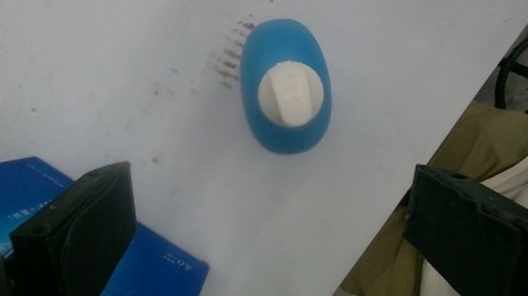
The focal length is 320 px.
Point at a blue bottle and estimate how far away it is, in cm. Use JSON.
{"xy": [283, 70], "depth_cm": 15.7}
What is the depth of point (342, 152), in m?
0.348
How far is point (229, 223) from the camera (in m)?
0.367
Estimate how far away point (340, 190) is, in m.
0.353
